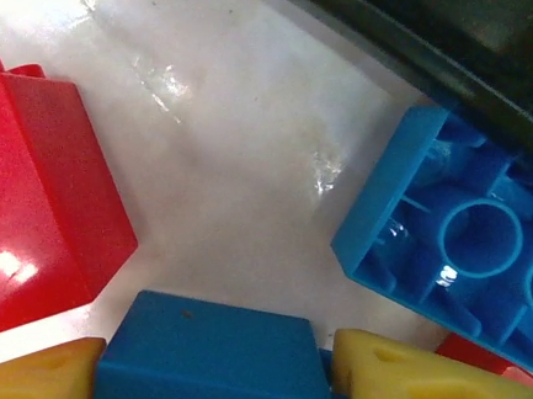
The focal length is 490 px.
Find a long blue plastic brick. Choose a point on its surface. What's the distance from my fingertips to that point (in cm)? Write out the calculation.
Where the fingertips would meet: at (213, 358), depth ≈ 9.3 cm
Long blue plastic brick: at (203, 382), depth ≈ 7.5 cm
Forward = object depth - fingertip depth = 7.5 - 9.3 = -1.8 cm
Right of the fingertips ≈ -0.2 cm
Down from the fingertips ≈ -0.3 cm
Straight-line distance = √(forward² + right² + down²) = √((-1.8)² + (-0.2)² + (-0.3)²) = 1.8 cm
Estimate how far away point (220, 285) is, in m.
0.107
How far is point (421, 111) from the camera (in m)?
0.085
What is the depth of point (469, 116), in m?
0.071
